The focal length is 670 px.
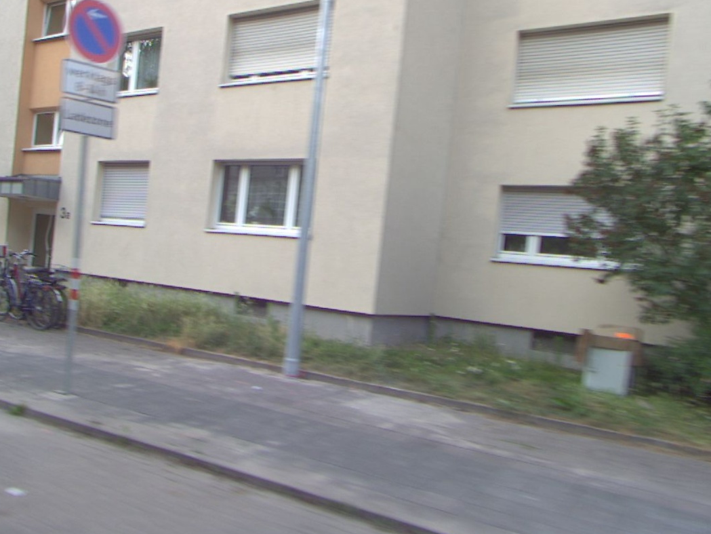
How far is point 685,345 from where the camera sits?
9.41m

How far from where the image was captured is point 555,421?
7600 millimetres

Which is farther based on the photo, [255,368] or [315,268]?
[315,268]

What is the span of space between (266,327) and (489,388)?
12.6 ft

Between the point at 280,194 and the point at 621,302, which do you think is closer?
the point at 621,302

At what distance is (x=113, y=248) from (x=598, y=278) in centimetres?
980

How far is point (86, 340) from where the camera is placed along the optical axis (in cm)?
1009

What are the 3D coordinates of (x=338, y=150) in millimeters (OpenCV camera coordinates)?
(-322, -1946, 11772)

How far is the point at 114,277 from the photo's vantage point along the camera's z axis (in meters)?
14.3

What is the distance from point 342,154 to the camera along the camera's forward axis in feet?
38.5

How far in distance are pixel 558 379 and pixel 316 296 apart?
13.8ft

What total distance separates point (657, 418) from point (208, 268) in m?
8.28

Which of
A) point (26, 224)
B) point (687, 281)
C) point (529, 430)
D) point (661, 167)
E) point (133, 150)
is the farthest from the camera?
point (26, 224)

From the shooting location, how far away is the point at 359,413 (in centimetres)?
713

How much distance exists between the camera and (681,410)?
322 inches

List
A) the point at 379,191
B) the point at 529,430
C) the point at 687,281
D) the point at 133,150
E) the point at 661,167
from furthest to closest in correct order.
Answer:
the point at 133,150
the point at 379,191
the point at 687,281
the point at 661,167
the point at 529,430

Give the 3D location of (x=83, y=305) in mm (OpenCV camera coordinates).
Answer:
(-4690, 631, 11023)

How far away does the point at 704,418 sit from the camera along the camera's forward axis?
8.34 m

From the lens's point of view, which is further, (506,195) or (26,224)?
(26,224)

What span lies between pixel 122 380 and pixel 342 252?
5129 mm

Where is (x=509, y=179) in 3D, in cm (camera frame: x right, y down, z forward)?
(280, -155, 1295)

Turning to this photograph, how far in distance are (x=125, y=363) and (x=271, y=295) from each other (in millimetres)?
4135

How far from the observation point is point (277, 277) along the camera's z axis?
482 inches
